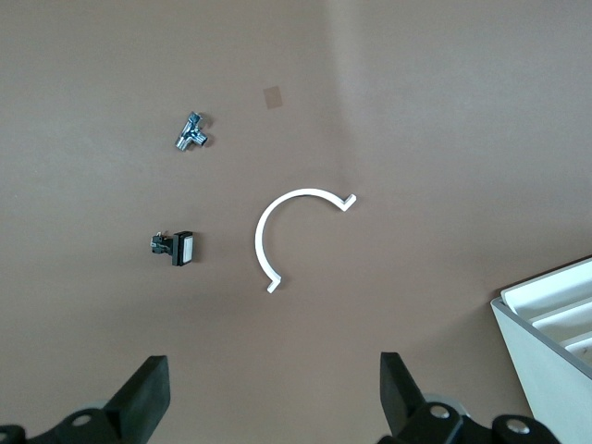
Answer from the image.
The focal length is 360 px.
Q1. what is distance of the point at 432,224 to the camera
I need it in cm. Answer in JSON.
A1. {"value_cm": 55.4}

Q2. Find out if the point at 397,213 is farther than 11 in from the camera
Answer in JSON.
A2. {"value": true}

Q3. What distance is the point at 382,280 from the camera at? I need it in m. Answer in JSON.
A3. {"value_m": 0.571}

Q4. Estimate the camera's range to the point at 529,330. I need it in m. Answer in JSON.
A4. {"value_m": 0.462}

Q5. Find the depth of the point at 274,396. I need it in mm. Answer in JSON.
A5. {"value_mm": 611}

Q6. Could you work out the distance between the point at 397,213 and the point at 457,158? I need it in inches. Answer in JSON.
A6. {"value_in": 4.7}

